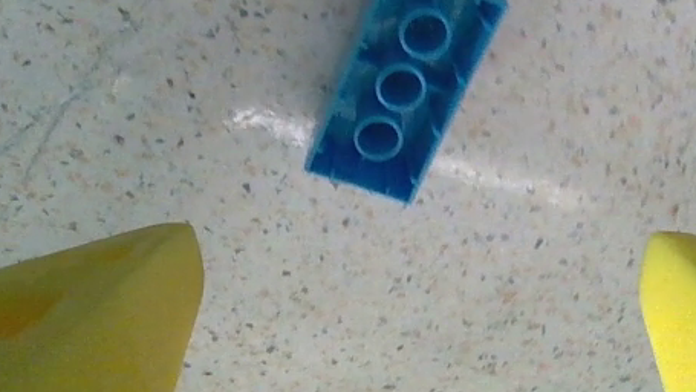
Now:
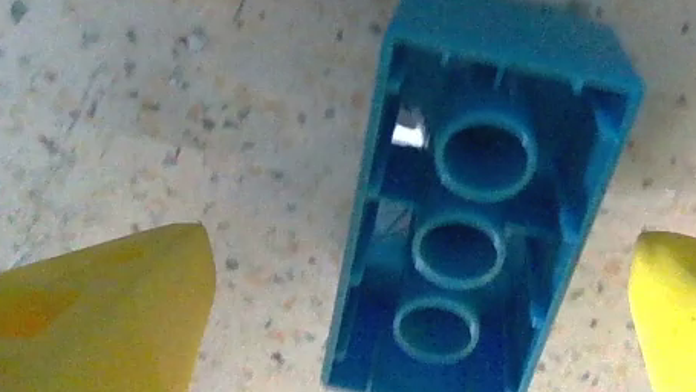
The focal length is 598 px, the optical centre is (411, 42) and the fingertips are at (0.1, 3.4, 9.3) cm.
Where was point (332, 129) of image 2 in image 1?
[323, 26]
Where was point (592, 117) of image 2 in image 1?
[479, 21]
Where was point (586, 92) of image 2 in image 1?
[481, 4]
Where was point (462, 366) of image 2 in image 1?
[387, 165]
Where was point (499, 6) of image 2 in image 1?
out of view
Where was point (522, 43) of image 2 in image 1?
out of view
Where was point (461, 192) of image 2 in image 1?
[409, 52]
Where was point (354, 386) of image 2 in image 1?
[323, 173]
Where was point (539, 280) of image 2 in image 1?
[436, 118]
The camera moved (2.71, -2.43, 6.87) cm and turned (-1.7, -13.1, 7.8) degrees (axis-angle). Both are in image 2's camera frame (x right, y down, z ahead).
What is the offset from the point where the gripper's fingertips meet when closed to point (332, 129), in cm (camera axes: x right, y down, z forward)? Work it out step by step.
Match in image 1: (323, 26)
Lens distortion: small
With the camera's turn undone = (323, 26) rotated by (1.7, 13.1, -7.8) degrees = (457, 11)
Disparity in x = 457 - 332 = 125 px
Pixels from centre = 457 - 411 = 46 px
Depth = (focal length × move right - pixels from centre × move ahead) / disparity = (598 × 2.71 - 46 × 6.87) / 125 = (1620.58 - 316.02) / 125 = 1304.56 / 125 = 10.4 cm
Right of the camera = (x - centre x) × depth / focal length = (332 - 411) × 10.4 / 598 = -1.4 cm
Down from the camera = (y - centre y) × depth / focal length = (129 - 42) × 10.4 / 598 = 1.5 cm
From the fingertips = (right, down, depth) - fingertips = (-1.4, 1.5, 10.4) - (0.1, 3.4, 9.3) = (-1.5, -1.9, 1.1) cm
If I closed now, would that point be between the fingertips? no
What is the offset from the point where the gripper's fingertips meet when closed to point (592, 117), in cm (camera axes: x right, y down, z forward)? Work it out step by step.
Match in image 1: (479, 21)
Lens distortion: small
With the camera's turn undone = (479, 21) rotated by (1.7, 13.1, -7.8) degrees = (619, -18)
Disparity in y = -18 - 117 = -135 px
Pixels from centre = -18 - 42 = -60 px
Depth = (focal length × move down - pixels from centre × move ahead) / disparity = (598 × (-2.43) - (-60) × 6.87) / (-135) = (-1453.14 - (-412.2)) / (-135) = -1040.94 / (-135) = 7.7 cm
Right of the camera = (x - centre x) × depth / focal length = (592 - 411) × 7.7 / 598 = 2.3 cm
Down from the camera = (y - centre y) × depth / focal length = (117 - 42) × 7.7 / 598 = 1.0 cm
From the fingertips = (right, down, depth) - fingertips = (2.3, 1.0, 7.7) - (0.1, 3.4, 9.3) = (2.2, -2.4, -1.6) cm
If I closed now, would that point be between the fingertips? no
